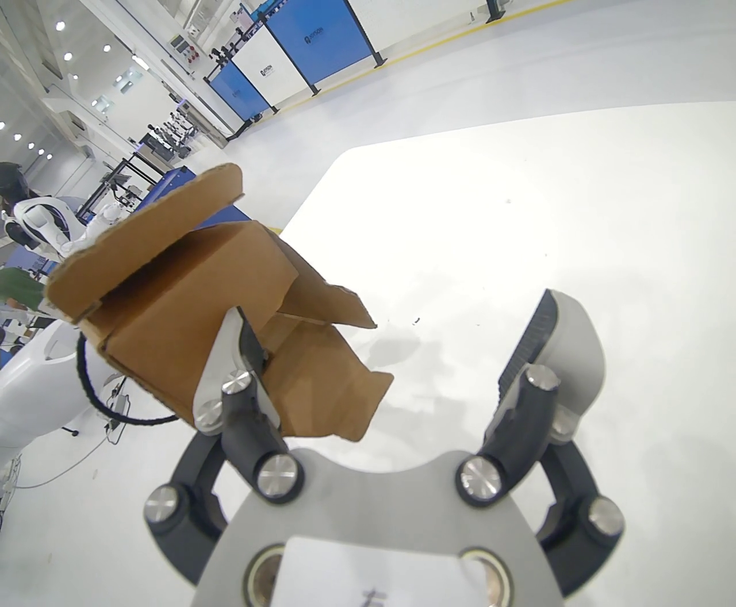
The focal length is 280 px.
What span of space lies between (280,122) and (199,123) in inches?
75.09

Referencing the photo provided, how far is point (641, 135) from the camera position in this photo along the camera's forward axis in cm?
33.4

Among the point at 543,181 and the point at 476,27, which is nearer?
the point at 543,181

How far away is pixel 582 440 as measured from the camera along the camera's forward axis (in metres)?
0.216

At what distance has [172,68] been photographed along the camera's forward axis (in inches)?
176.45

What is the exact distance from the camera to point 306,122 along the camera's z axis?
3.671m

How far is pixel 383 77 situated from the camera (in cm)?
303.3

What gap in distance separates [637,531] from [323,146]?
3241 mm

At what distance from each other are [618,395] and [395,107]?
9.171ft

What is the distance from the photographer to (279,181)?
301.0cm

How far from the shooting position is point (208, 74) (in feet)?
16.285

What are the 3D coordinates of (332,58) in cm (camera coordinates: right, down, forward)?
(-59.1, -307.2, 358.1)

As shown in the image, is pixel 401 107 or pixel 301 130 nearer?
pixel 401 107

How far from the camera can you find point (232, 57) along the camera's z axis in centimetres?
423.0

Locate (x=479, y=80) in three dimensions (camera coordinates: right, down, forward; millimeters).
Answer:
(741, -1482, 1935)

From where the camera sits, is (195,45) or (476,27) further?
(195,45)

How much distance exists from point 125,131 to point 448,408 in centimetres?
741.6
